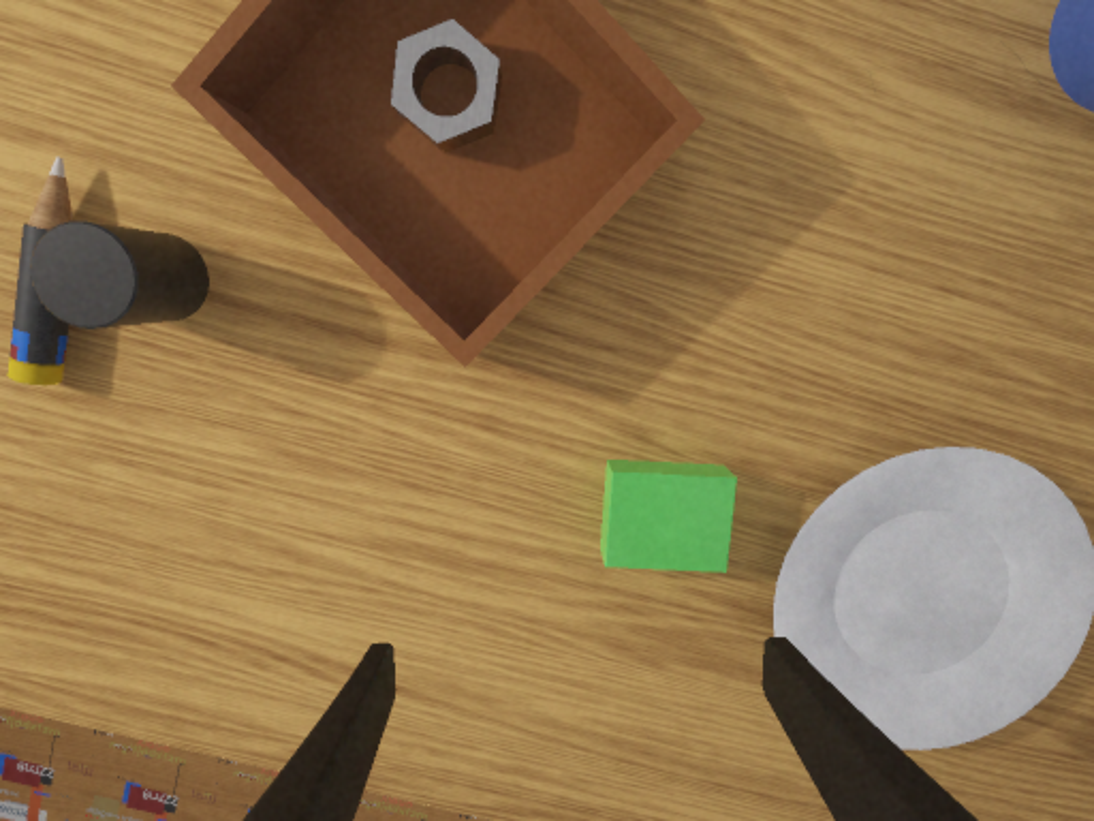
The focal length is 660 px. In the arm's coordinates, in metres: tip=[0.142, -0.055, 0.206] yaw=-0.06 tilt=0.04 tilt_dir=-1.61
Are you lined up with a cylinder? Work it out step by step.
Cylinder: at (116, 274)
Spot straight below the gripper: (558, 488)
Error right in the image ≈ -0.156 m
Error up in the image ≈ 0.097 m
Image right, in the arm's axes = (cos(yaw), sin(yaw)) = (cos(-0.06), sin(-0.06)) = (0.998, -0.060)
Image up, in the arm's axes = (-sin(yaw), cos(yaw)) = (0.060, 0.998)
Move = error right · image right + error up · image up = -0.156 · (0.998, -0.060) + 0.097 · (0.060, 0.998) = (-0.150, 0.106) m
New position = tip + move = (0.142, -0.055) + (-0.150, 0.106) = (-0.008, 0.051) m
Distance to move = √((-0.150)² + 0.106²) = 0.184 m
Lined up (within 0.02 m)? 0.184 ≥ 0.02, so no
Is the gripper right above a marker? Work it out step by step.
Marker: at (30, 319)
Spot straight below the gripper: (558, 488)
Error right in the image ≈ -0.214 m
Error up in the image ≈ 0.080 m
Image right, in the arm's axes = (cos(yaw), sin(yaw)) = (cos(-0.06), sin(-0.06)) = (0.998, -0.060)
Image up, in the arm's axes = (-sin(yaw), cos(yaw)) = (0.060, 0.998)
Move = error right · image right + error up · image up = -0.214 · (0.998, -0.060) + 0.080 · (0.060, 0.998) = (-0.209, 0.093) m
New position = tip + move = (0.142, -0.055) + (-0.209, 0.093) = (-0.067, 0.038) m
Distance to move = √((-0.209)² + 0.093²) = 0.229 m
Lined up (within 0.02 m)? 0.229 ≥ 0.02, so no
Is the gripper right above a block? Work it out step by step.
Block: at (667, 516)
Spot straight below the gripper: (558, 488)
Error right in the image ≈ 0.046 m
Error up in the image ≈ -0.006 m
Image right, in the arm's axes = (cos(yaw), sin(yaw)) = (cos(-0.06), sin(-0.06)) = (0.998, -0.060)
Image up, in the arm's axes = (-sin(yaw), cos(yaw)) = (0.060, 0.998)
Move = error right · image right + error up · image up = 0.046 · (0.998, -0.060) + (-0.006) · (0.060, 0.998) = (0.046, -0.009) m
New position = tip + move = (0.142, -0.055) + (0.046, -0.009) = (0.188, -0.064) m
Distance to move = √(0.046² + (-0.009)²) = 0.047 m
Lined up (within 0.02 m)? 0.047 ≥ 0.02, so no
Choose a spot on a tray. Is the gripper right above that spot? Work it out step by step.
Tray: at (426, 193)
Spot straight below the gripper: (558, 488)
Error right in the image ≈ -0.055 m
Error up in the image ≈ 0.131 m
Image right, in the arm's axes = (cos(yaw), sin(yaw)) = (cos(-0.06), sin(-0.06)) = (0.998, -0.060)
Image up, in the arm's axes = (-sin(yaw), cos(yaw)) = (0.060, 0.998)
Move = error right · image right + error up · image up = -0.055 · (0.998, -0.060) + 0.131 · (0.060, 0.998) = (-0.047, 0.134) m
New position = tip + move = (0.142, -0.055) + (-0.047, 0.134) = (0.095, 0.079) m
Distance to move = √((-0.047)² + 0.134²) = 0.142 m
Lined up (within 0.02 m)? 0.142 ≥ 0.02, so no
